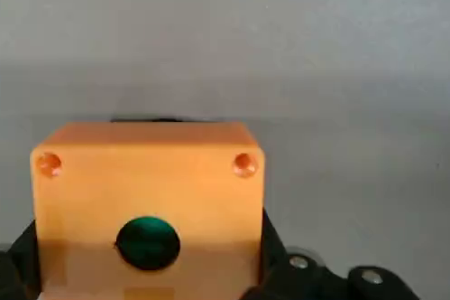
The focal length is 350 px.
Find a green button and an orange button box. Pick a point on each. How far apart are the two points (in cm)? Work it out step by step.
Green button: pixel (147, 243), depth ≈ 12.1 cm
Orange button box: pixel (88, 197), depth ≈ 11.8 cm
Offset in the image plane ≈ 2.6 cm
Depth offset = 12.1 − 11.8 = 0.3 cm
Total distance = √(offset in the image plane² + depth offset²) = √(2.6² + 0.3²) = 2.6 cm
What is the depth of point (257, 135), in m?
0.205
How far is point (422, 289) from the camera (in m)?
0.219
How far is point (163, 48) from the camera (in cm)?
19.8
